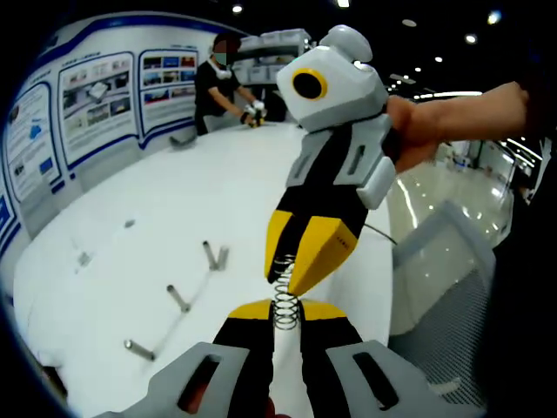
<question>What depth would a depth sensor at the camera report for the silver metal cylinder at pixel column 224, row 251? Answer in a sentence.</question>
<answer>The silver metal cylinder at pixel column 224, row 251 sits about 315 mm away.</answer>
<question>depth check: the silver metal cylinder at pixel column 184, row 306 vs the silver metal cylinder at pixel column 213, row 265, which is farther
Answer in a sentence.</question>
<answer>The silver metal cylinder at pixel column 213, row 265 is farther.</answer>
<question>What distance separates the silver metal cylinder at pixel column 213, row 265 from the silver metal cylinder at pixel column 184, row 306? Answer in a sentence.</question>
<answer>They're about 89 mm apart.</answer>
